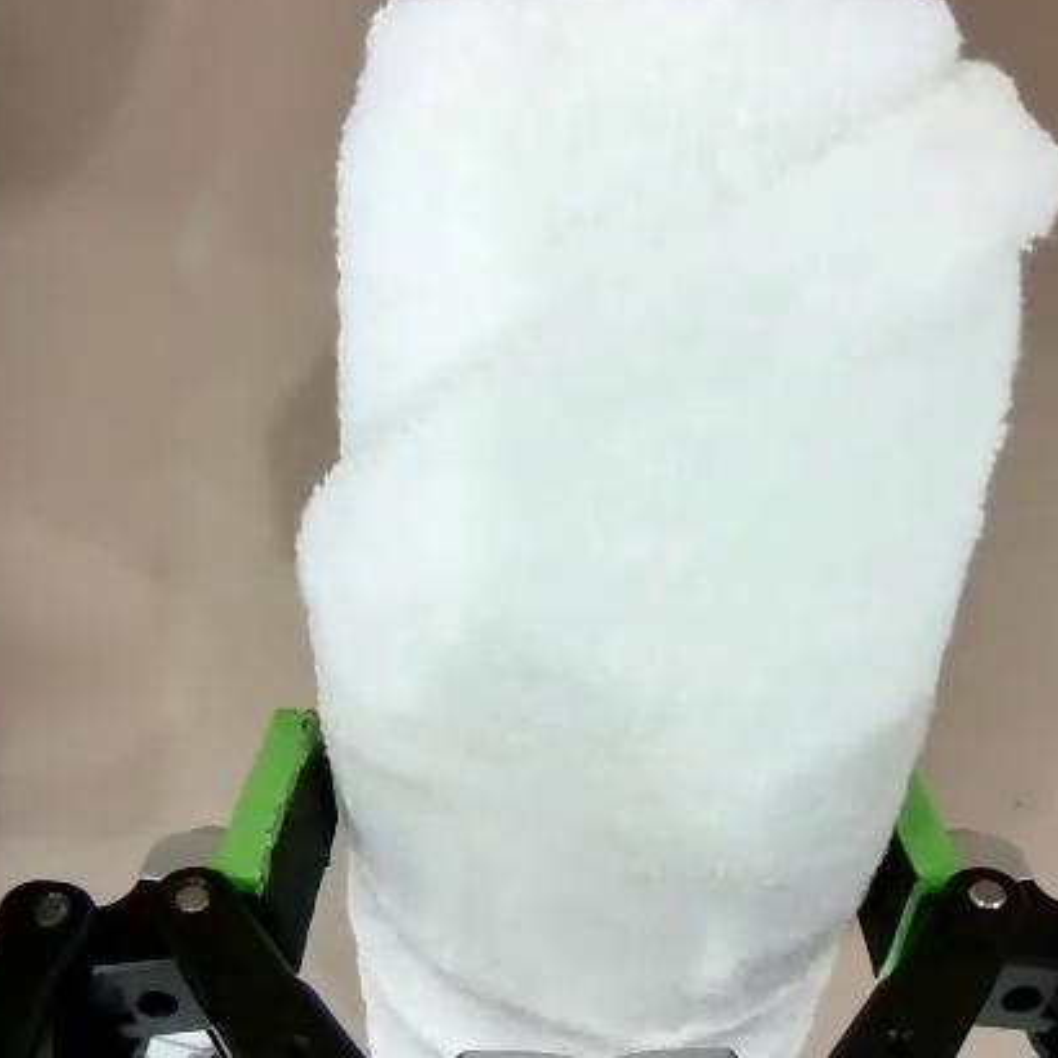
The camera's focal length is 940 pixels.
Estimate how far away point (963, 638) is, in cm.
17.7
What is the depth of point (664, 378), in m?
0.075
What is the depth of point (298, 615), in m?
0.171
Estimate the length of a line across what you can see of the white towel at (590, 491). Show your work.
Physical size ≈ 6.3 cm
Edge pixels: (334, 464), (978, 533)
Apparent size = sqrt((978 - 334)^2 + (533 - 464)^2) = 648 px
